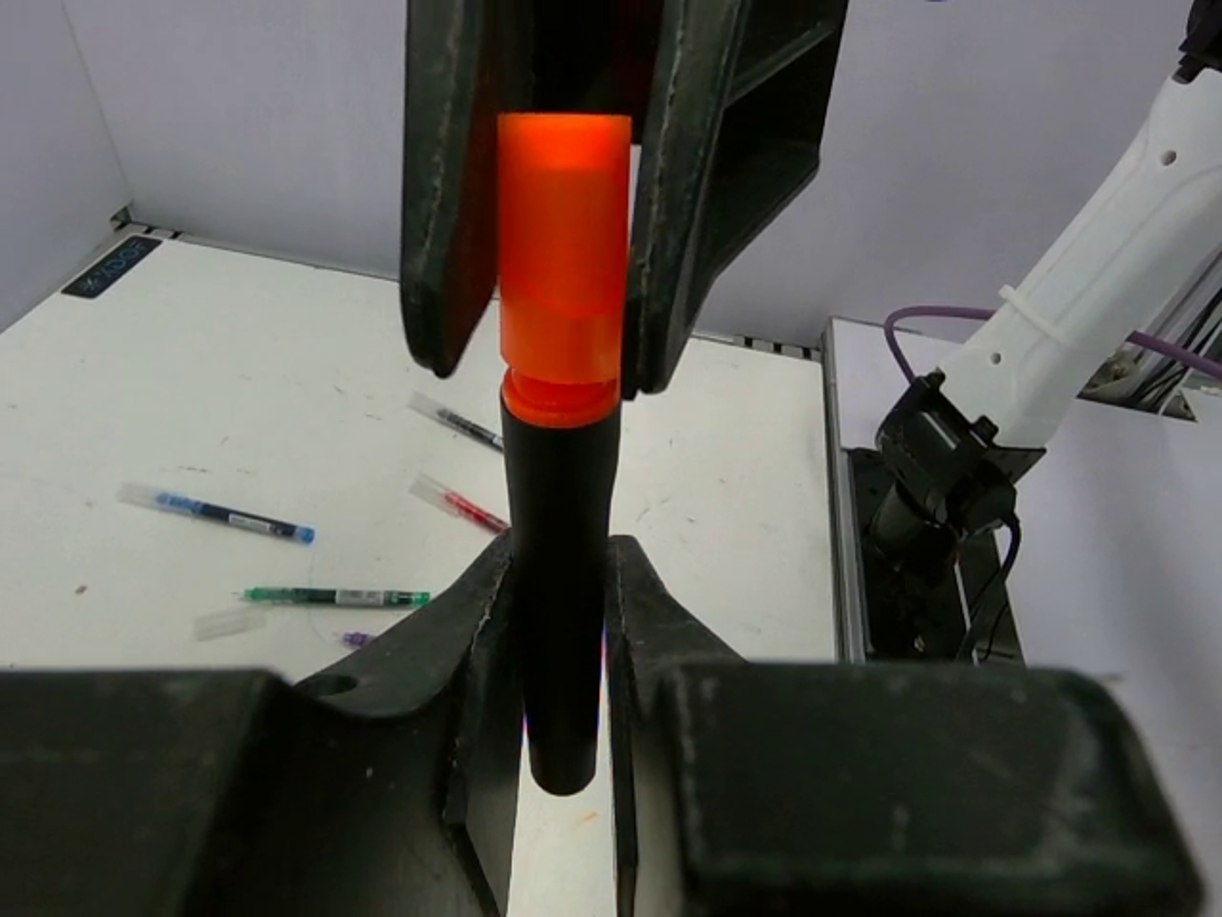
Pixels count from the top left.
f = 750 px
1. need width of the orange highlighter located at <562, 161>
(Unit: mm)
16 millimeters.
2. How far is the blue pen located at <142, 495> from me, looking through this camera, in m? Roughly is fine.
0.52 meters.
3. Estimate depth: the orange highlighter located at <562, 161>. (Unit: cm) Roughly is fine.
8 centimeters.
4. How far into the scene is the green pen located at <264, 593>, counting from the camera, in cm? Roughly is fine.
47 centimeters.
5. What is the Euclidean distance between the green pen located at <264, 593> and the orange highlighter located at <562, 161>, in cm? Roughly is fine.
46 centimeters.
